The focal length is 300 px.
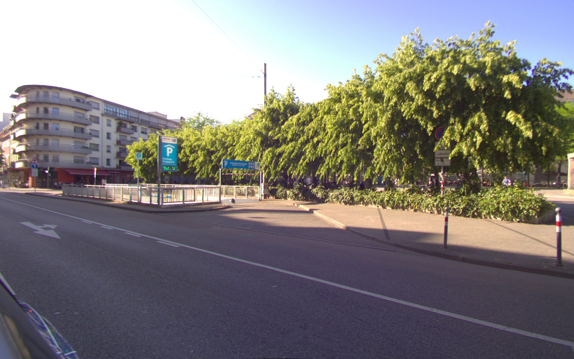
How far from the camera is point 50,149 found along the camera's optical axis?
2110 inches

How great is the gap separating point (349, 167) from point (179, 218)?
9261 mm

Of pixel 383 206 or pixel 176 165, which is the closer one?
pixel 383 206

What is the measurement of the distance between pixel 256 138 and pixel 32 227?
1549cm

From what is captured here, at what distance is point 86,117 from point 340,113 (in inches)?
2431

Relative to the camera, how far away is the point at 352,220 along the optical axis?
37.6 ft

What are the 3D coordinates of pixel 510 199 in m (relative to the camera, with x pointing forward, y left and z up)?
(10.65, -8.14, -0.75)

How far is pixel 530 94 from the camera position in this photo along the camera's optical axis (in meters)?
11.0

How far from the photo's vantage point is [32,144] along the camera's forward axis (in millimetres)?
54480

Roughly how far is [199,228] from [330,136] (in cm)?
975

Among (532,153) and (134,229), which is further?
(532,153)

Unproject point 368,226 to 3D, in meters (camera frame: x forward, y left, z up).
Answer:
(9.89, -2.83, -1.53)

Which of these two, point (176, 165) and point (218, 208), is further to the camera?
point (176, 165)

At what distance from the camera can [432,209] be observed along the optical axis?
42.8 ft

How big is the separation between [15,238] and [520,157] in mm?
16210

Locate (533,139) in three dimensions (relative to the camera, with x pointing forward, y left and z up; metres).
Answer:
(10.70, -9.01, 1.36)

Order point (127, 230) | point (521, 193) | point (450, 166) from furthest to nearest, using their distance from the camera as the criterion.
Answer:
point (450, 166), point (521, 193), point (127, 230)

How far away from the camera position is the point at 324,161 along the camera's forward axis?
1861cm

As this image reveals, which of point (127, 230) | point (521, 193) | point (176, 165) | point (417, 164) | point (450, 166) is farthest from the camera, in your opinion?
point (176, 165)

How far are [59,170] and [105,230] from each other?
5877 centimetres

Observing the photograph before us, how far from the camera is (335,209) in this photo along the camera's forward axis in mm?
14729

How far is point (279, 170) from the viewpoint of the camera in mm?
21895

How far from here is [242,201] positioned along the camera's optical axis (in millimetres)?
23652
